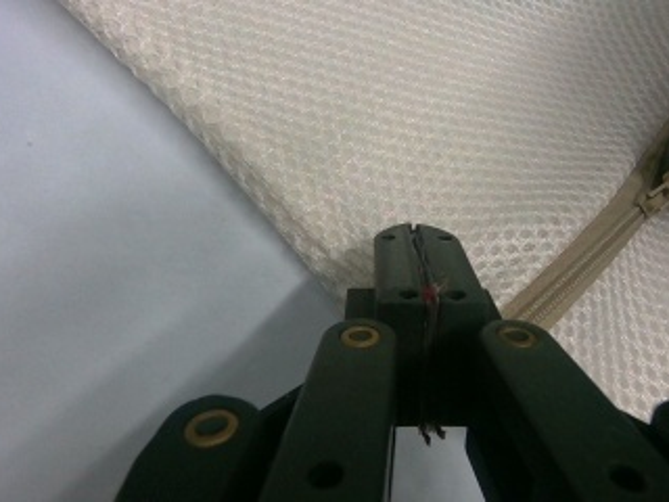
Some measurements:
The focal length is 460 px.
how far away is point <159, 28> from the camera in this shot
4.7 inches

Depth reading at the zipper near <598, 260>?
4.7 inches

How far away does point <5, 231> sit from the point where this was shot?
4.1 inches

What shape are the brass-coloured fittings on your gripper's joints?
Round

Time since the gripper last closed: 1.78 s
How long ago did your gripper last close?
My gripper last closed 1.78 seconds ago.

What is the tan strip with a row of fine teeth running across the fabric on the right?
A zipper

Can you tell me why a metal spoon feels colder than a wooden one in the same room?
Metal conducts heat away from your hand faster than wood does, so it feels colder.

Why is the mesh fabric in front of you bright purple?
It isn't purple; it's off-white.

